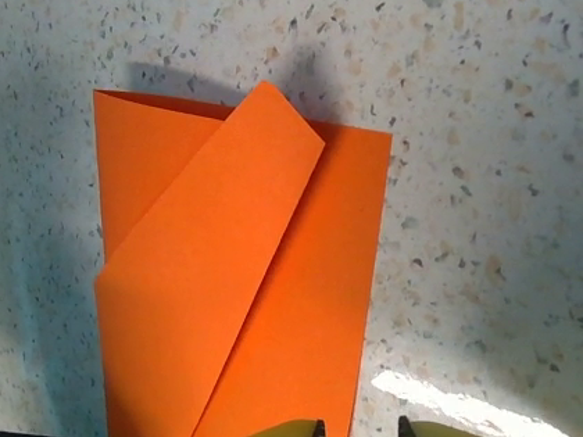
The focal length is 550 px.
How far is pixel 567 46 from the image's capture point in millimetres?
86

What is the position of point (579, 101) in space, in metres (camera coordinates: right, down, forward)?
(0.047, -0.019, 0.085)

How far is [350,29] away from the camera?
0.377 feet

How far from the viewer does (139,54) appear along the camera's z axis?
0.546 ft

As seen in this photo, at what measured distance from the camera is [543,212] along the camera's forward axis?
0.09 m

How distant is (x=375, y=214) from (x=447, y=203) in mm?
17

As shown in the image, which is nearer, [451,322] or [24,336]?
[451,322]

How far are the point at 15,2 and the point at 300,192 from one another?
15.5cm

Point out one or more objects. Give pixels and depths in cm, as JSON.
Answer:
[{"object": "paper", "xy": [228, 296], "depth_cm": 14.5}]

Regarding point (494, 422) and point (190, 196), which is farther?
point (190, 196)

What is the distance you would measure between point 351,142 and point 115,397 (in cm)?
12.8

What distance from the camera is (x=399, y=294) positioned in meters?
0.11

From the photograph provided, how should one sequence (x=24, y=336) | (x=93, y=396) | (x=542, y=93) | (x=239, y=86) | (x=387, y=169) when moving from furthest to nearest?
1. (x=24, y=336)
2. (x=93, y=396)
3. (x=239, y=86)
4. (x=387, y=169)
5. (x=542, y=93)

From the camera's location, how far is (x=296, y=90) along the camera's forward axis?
0.417 ft

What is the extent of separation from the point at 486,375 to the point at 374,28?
7.3cm

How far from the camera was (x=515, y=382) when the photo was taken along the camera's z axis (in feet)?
0.32

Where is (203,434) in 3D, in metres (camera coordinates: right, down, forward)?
(-0.027, 0.066, 0.165)

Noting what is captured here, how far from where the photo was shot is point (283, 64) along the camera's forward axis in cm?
12.9
